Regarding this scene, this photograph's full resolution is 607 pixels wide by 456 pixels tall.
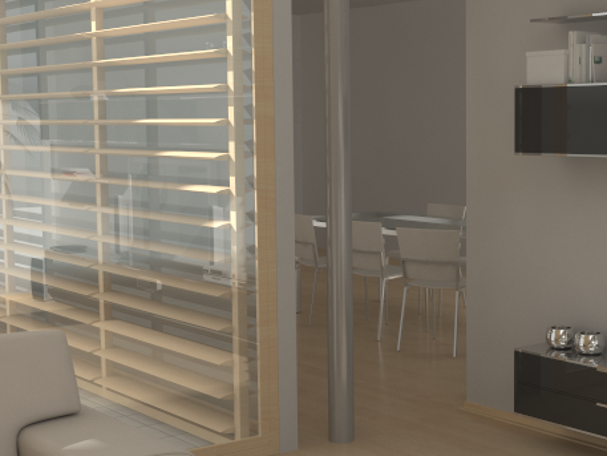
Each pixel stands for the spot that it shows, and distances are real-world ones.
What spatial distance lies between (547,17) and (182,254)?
192 cm

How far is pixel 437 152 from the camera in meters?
11.9

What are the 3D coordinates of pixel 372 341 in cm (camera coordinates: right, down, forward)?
(47, 77, 803)

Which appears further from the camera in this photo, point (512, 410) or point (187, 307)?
point (512, 410)

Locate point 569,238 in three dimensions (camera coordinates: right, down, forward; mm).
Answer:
(1244, 50, 5450)

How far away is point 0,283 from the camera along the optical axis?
181 inches

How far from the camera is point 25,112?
4.62 metres

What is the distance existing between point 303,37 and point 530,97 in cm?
875

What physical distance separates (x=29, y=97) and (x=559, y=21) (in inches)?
92.8

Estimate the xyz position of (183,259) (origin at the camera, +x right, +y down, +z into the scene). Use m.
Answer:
(-0.51, 0.14, 5.06)

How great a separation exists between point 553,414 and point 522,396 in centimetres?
20

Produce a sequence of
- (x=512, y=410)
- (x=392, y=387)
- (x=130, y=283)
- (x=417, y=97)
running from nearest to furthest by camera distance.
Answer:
(x=130, y=283) < (x=512, y=410) < (x=392, y=387) < (x=417, y=97)

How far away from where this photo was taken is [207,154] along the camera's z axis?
5.08 m

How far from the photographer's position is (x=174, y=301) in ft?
16.5

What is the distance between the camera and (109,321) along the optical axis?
4879 millimetres

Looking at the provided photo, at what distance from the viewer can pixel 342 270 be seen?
5.47 metres

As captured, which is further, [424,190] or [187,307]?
[424,190]

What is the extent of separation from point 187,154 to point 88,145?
0.45m

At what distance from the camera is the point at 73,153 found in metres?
4.74

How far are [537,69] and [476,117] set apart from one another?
2.57 feet

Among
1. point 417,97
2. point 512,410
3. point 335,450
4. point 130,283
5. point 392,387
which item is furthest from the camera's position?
point 417,97

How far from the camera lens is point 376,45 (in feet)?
41.4

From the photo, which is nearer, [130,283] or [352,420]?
[130,283]
